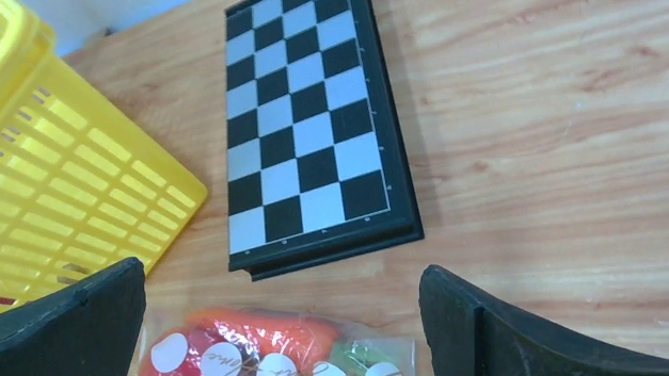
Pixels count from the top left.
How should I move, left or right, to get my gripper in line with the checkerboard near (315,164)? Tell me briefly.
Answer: Right.
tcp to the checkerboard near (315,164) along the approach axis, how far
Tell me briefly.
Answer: About 0.196 metres.
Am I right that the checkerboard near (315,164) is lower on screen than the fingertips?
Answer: No.
